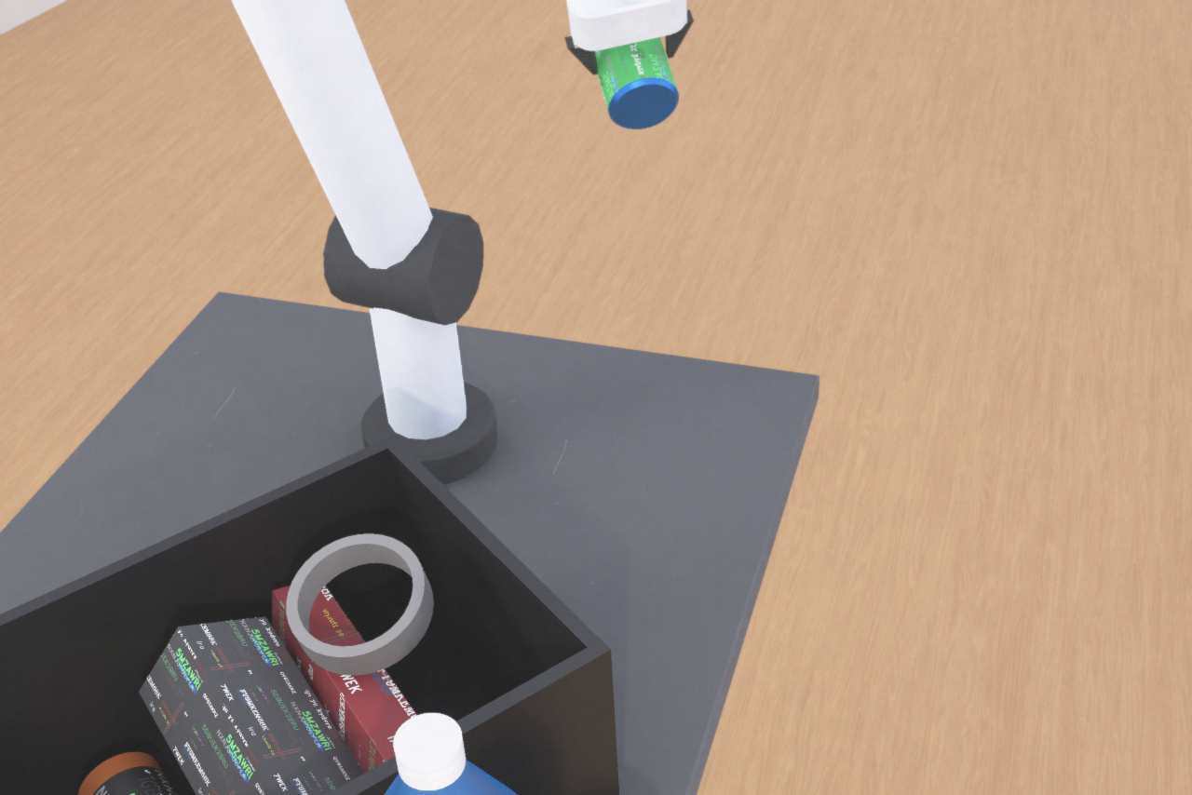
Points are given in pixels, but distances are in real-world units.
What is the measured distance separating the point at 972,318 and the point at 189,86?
2223 mm

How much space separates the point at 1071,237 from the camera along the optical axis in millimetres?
3179

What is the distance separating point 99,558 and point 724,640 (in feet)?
1.688

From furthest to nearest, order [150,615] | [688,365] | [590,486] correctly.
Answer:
[688,365], [590,486], [150,615]

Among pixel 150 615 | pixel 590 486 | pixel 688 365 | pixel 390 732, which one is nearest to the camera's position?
pixel 390 732

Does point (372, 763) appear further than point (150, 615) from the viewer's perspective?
No

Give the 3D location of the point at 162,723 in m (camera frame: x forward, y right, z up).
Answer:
(0.939, -0.274, -0.206)

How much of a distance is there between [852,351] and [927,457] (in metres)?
0.340

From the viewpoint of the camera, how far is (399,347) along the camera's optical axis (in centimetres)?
120.5

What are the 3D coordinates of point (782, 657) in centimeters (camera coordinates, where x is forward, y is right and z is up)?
(226.4, 28.5, -39.7)

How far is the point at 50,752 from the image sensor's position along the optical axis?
98.8 centimetres

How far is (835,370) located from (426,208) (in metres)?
1.798

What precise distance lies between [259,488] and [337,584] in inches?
9.20

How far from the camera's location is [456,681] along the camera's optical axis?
1.084 metres

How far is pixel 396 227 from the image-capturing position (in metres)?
1.116

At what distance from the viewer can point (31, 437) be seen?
9.155 feet

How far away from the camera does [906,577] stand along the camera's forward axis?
7.836 feet

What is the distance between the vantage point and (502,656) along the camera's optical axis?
1.010 m

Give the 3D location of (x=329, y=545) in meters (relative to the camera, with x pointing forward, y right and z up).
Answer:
(0.978, -0.176, -0.098)

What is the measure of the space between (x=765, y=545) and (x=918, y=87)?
283.1cm

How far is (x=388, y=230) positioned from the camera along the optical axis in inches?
43.87

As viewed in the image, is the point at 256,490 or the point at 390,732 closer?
the point at 390,732
